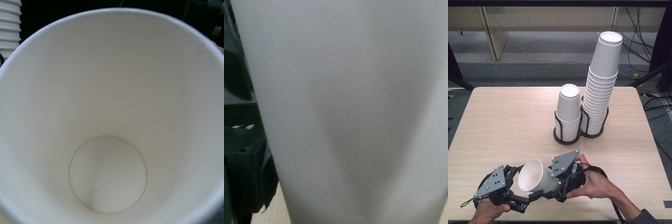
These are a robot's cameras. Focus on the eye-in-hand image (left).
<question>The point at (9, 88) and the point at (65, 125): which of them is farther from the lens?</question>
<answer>the point at (65, 125)</answer>
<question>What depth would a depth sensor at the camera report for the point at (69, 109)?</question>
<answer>110 mm</answer>
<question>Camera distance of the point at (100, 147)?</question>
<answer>143 mm</answer>
